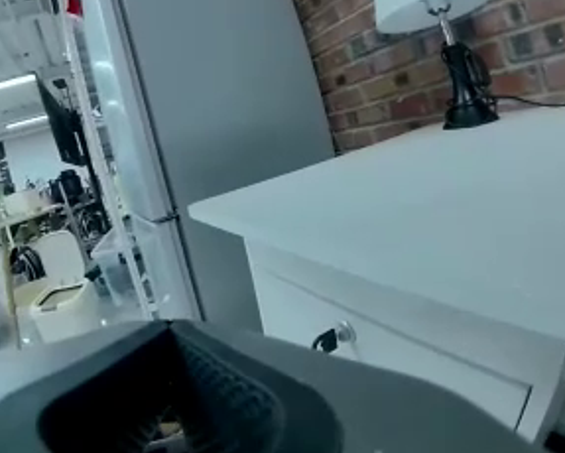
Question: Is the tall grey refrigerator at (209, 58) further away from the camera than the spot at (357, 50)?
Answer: no

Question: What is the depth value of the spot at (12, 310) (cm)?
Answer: roughly 107.9 centimeters

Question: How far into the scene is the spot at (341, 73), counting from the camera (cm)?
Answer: roughly 79.6 centimeters

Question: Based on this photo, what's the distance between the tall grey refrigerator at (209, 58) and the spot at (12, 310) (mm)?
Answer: roughly 1520 millimeters

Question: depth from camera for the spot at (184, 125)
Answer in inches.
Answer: roughly 23.1 inches

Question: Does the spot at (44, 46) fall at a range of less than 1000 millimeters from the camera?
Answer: no

